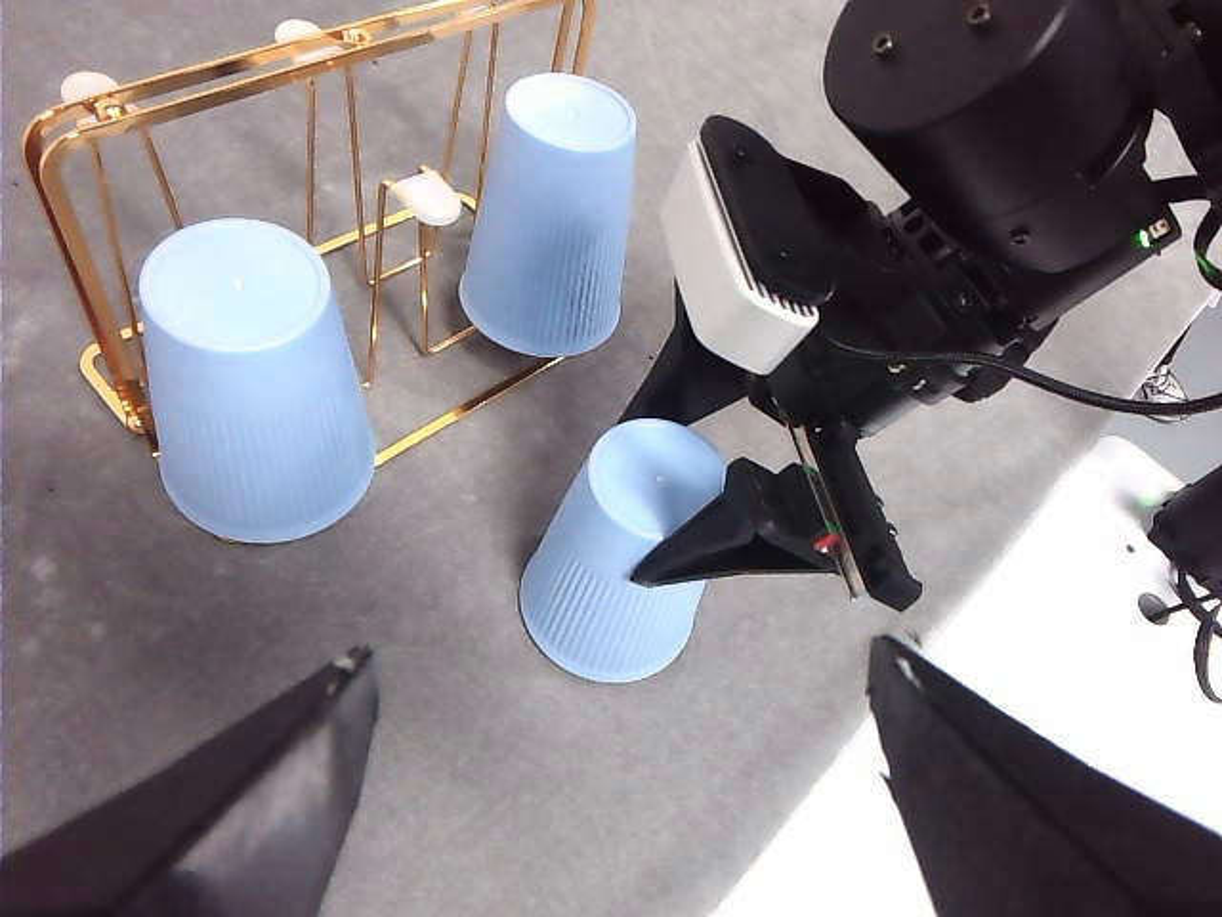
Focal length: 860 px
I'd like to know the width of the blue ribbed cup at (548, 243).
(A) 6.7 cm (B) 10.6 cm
(A) 6.7 cm

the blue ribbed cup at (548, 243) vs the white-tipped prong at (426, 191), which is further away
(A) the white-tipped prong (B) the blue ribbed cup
(B) the blue ribbed cup

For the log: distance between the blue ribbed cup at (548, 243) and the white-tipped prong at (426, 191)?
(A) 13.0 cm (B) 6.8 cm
(B) 6.8 cm

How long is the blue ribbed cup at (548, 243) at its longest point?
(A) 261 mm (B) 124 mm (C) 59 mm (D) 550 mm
(B) 124 mm

